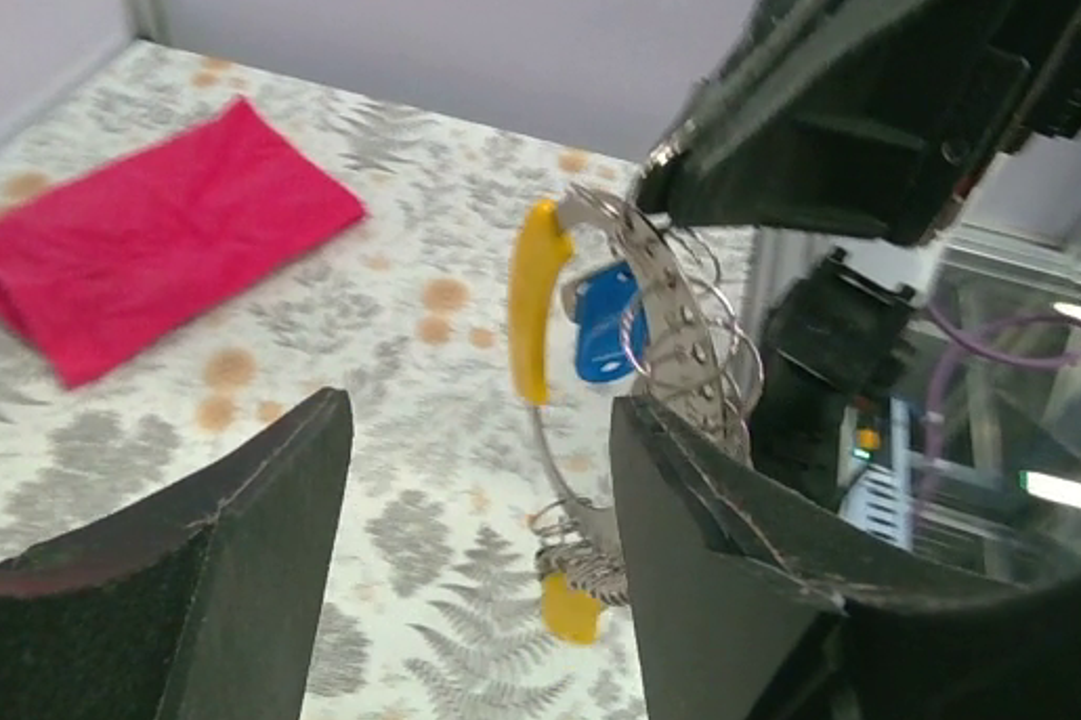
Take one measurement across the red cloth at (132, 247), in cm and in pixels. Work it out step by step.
Actual size ≈ 29.5 cm
Endpoints: (8, 322), (295, 149)
Size in the image = √((295 - 8)² + (322 - 149)²) = 335 px
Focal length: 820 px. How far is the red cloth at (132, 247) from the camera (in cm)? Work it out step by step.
Depth = focal length · actual size / size in the image = 820 · 29.5 / 335 = 72.2 cm
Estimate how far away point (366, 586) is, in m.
0.510
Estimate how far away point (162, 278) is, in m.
0.649
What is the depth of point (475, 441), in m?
0.589
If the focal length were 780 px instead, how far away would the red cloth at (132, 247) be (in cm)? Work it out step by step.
Depth = focal length · actual size / size in the image = 780 · 29.5 / 335 = 68.7 cm
